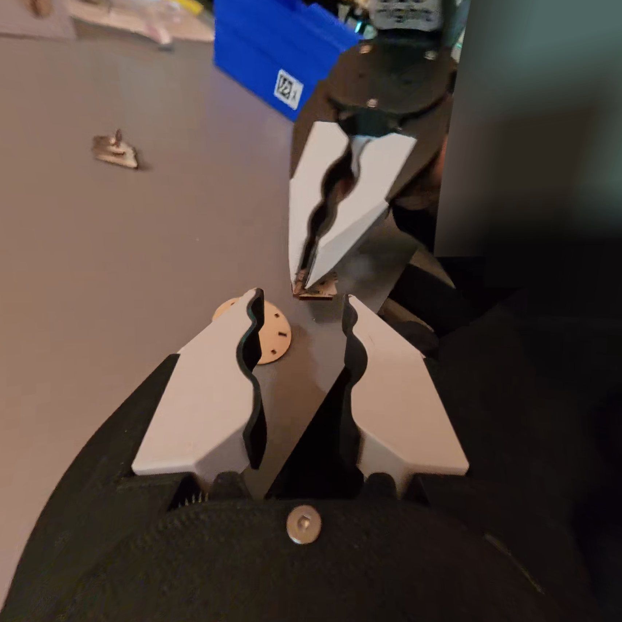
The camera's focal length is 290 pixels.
How far does the camera sit from pixel (244, 220)?
Answer:
26.4 cm.
Tell me the distance from the viewpoint to pixel (380, 74).
Answer:
18.2 cm.
From the camera, how far is pixel (232, 476)?
Answer:
5.8 cm.
Depth-wise, which is further back, pixel (448, 544) or pixel (249, 313)?
Answer:
Pixel (249, 313).
What is the depth value of pixel (603, 378)?
Answer:
16.4 cm.
Work out how far pixel (278, 557) is from the camera's viewpoint.
Answer:
4.4 cm.
